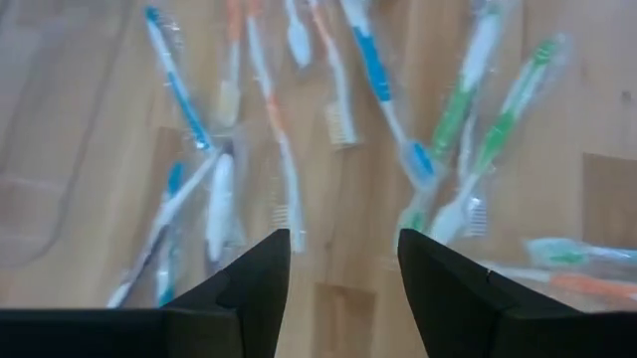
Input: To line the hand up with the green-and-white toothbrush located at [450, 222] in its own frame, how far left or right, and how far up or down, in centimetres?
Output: 7.4 centimetres to the right; 4.1 centimetres down
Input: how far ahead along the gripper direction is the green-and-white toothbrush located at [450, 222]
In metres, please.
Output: 0.092 metres
